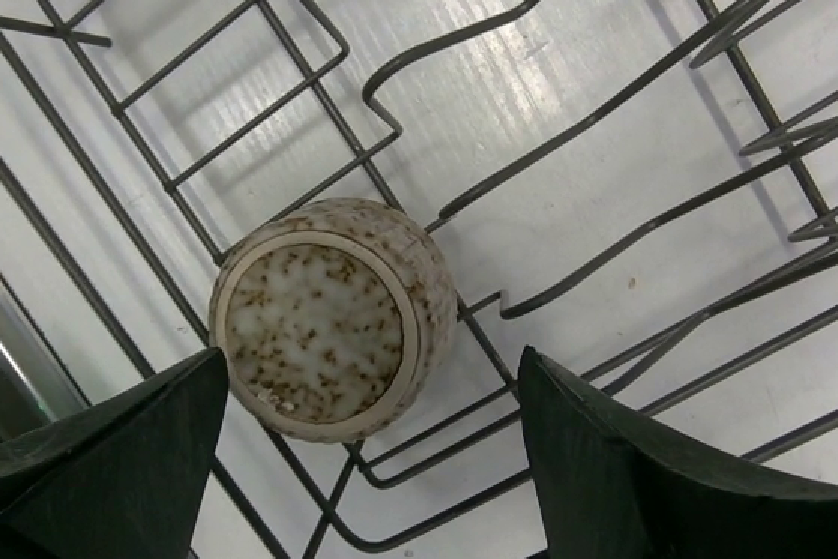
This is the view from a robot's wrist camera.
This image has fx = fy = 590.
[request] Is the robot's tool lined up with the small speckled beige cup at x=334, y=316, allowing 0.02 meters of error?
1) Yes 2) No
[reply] 1
